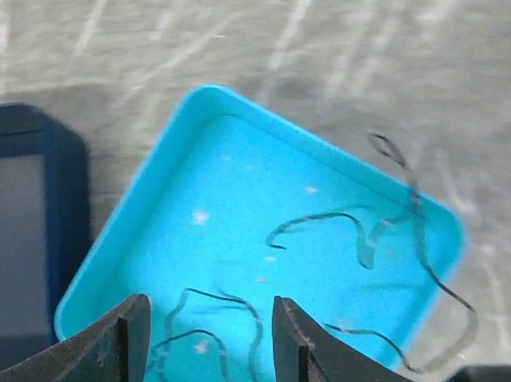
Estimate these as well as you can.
fingers to the cyan tray at [226, 175] how far
Use mm. Answer in JSON.
Answer:
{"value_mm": 191}
